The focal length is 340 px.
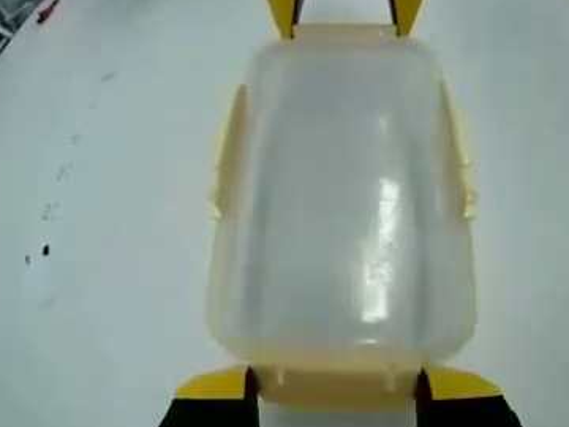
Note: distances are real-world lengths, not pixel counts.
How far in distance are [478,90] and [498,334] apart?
193 mm

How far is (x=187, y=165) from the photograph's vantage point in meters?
0.25

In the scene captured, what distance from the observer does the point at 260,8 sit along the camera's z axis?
321 mm

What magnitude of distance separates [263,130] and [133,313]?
0.516 ft

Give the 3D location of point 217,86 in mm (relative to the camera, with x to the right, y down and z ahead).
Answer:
(-62, -112, 280)

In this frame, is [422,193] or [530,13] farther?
[530,13]

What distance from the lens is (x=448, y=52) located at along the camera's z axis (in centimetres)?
25.2

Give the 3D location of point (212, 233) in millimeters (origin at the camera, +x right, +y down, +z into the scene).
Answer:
(-49, 13, 224)

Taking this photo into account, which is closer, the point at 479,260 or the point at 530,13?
the point at 479,260

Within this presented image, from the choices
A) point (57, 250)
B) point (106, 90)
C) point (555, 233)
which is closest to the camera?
point (555, 233)

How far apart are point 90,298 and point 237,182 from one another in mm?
150

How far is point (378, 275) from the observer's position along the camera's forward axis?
6.94 inches

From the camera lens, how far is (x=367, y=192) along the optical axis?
0.20 meters

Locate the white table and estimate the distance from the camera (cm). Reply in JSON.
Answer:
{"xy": [108, 226], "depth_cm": 24.6}

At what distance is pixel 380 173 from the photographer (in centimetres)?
19.8

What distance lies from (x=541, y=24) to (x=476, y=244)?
11.71 inches

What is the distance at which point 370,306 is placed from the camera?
172mm

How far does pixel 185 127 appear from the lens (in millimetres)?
268
